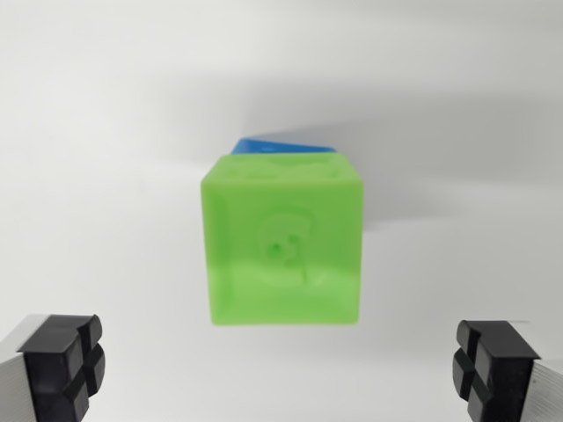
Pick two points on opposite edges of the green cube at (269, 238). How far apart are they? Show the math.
True size ≈ 5.4 cm
Endpoints: (205, 239), (361, 237)
Size in the image = √((361 - 205)² + (239 - 237)²) = 156 px
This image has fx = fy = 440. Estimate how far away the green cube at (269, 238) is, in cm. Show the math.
Depth = focal length · true size / size in the image = 440 · 5.4 / 156 = 15.2 cm
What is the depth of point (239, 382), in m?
0.297
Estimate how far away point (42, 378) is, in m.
0.089
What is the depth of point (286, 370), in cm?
29.3
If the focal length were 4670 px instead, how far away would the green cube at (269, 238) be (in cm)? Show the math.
Depth = focal length · true size / size in the image = 4670 · 5.4 / 156 = 161.7 cm
